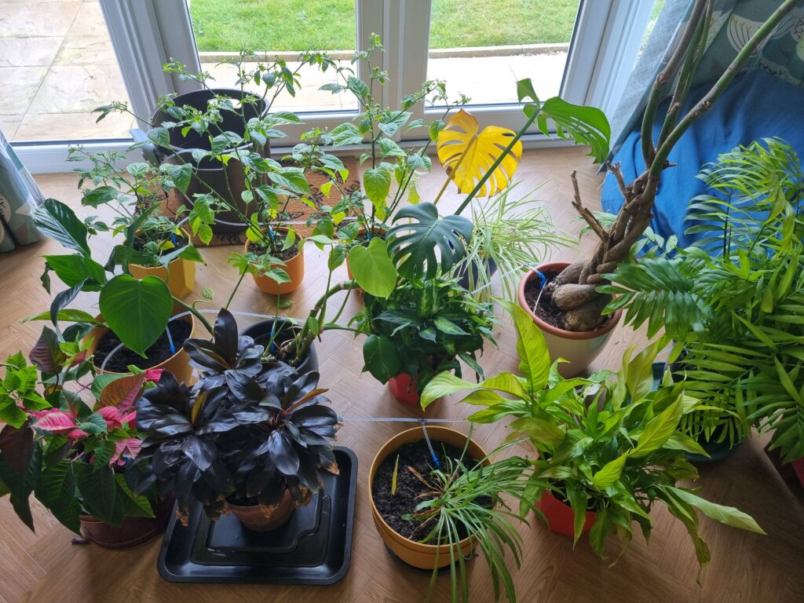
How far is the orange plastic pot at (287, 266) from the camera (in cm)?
177.8
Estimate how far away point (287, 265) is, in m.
1.706
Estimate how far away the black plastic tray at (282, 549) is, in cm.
131.0
